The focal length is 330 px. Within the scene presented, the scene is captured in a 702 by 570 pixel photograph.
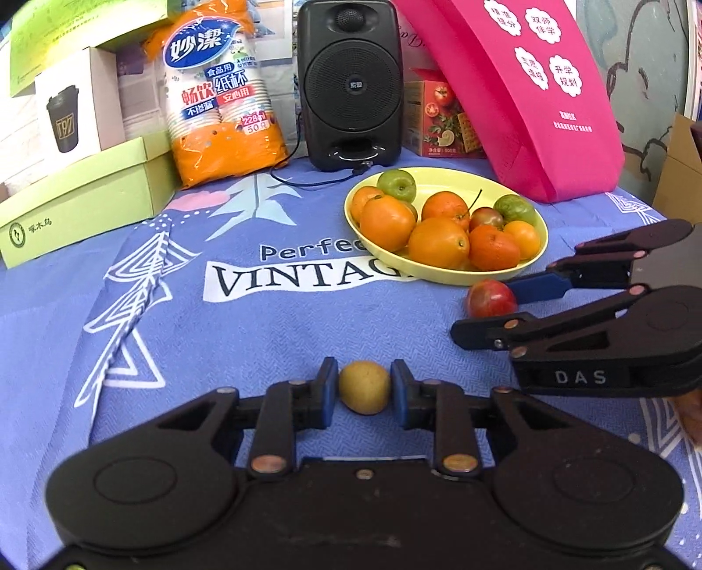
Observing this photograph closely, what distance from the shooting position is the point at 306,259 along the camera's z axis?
0.755 ft

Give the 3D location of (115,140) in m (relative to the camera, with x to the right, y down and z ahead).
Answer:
(-0.317, -0.194, 0.300)

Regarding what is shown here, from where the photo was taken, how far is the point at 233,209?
0.298 m

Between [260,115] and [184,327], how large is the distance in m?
0.289

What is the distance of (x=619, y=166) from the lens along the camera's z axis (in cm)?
37.6

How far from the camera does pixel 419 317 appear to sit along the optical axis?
187mm

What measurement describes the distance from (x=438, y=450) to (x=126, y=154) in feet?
1.162

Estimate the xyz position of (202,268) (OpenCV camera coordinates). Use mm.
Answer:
(-115, -16, 218)

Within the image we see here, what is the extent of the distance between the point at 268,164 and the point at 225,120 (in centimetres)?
8.0

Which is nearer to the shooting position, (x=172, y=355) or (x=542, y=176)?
(x=172, y=355)

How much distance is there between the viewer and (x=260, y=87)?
0.337m

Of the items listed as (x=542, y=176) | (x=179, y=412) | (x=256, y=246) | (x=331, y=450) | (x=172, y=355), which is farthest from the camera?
(x=542, y=176)

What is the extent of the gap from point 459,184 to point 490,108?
0.350 feet

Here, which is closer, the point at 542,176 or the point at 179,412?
the point at 179,412

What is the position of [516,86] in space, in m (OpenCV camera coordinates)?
(0.177, -0.233, 0.290)

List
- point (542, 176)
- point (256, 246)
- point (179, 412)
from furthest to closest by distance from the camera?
point (542, 176), point (256, 246), point (179, 412)

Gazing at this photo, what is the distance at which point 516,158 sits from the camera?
317 mm

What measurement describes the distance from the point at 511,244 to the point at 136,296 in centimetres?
26.4

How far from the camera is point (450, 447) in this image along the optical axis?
0.065 meters

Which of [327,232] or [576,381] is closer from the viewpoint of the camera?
[576,381]

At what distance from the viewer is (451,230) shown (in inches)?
8.06

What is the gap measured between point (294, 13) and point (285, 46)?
55 mm

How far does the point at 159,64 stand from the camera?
272 millimetres
